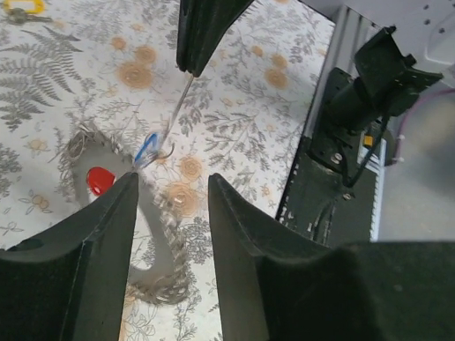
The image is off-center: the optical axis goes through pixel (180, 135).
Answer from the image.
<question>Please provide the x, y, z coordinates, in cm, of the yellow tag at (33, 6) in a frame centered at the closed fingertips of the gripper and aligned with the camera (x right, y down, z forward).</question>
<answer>(-18.8, -18.7, 29.7)</answer>
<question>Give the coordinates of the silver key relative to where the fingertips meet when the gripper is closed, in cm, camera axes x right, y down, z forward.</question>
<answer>(-20.2, -16.9, 28.3)</answer>
